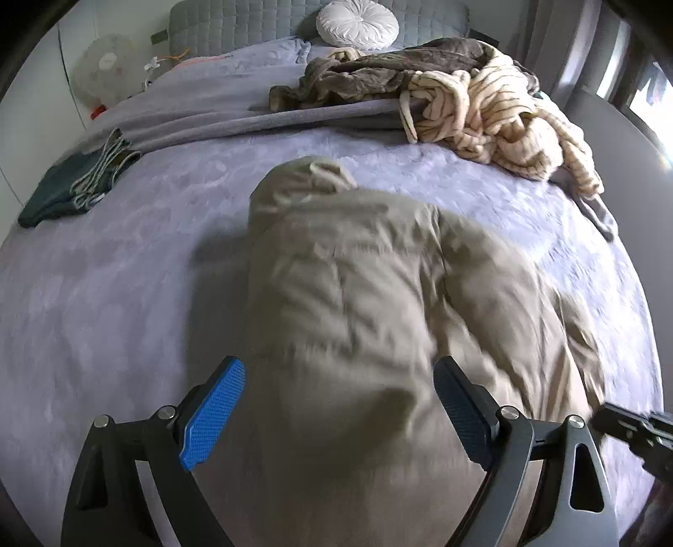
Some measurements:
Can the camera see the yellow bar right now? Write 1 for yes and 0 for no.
0
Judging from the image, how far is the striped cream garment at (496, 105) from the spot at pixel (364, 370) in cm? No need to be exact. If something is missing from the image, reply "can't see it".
51 cm.
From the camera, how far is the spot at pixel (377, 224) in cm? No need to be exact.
15 cm.
